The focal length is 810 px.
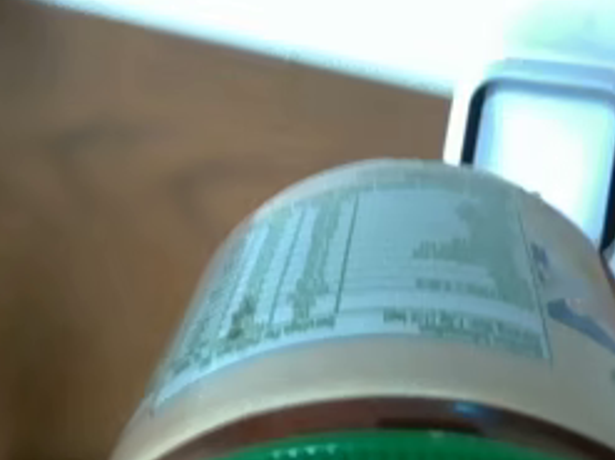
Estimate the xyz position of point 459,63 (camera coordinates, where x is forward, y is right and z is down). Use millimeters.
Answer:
(427, 81, -87)

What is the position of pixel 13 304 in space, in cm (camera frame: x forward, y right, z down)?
(45.6, -16.0, 4.2)

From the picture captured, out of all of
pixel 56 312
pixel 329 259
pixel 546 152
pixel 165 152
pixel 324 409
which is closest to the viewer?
pixel 324 409

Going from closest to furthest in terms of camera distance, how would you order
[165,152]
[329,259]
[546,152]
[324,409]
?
1. [324,409]
2. [329,259]
3. [546,152]
4. [165,152]

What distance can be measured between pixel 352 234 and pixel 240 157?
383 mm

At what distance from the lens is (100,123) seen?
50.3 centimetres

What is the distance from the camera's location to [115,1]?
51.8 centimetres

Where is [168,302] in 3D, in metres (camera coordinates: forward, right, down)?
(0.440, -0.074, 0.039)

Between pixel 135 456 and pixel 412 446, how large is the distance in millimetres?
29

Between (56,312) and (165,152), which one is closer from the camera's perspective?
(56,312)

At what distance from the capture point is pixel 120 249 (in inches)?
18.13

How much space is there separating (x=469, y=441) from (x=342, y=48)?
0.414 meters

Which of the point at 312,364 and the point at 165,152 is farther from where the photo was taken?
the point at 165,152

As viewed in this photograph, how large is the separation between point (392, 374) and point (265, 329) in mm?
16

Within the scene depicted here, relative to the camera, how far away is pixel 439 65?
0.438 meters

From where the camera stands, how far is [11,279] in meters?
0.463

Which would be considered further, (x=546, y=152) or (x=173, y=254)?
(x=173, y=254)

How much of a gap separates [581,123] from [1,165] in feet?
1.109

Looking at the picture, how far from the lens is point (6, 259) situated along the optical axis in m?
0.470

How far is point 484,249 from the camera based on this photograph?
93mm

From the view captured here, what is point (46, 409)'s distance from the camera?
1.390 feet

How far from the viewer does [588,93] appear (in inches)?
13.83

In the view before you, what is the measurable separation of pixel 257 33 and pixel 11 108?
0.533ft
